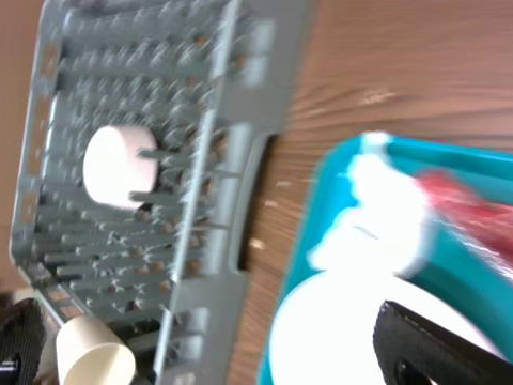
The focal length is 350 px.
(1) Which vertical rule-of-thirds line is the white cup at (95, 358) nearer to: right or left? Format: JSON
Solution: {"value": "left"}
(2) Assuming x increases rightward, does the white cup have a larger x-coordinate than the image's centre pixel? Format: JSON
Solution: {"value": "no"}
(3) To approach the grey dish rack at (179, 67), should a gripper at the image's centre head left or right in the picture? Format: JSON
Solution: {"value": "left"}
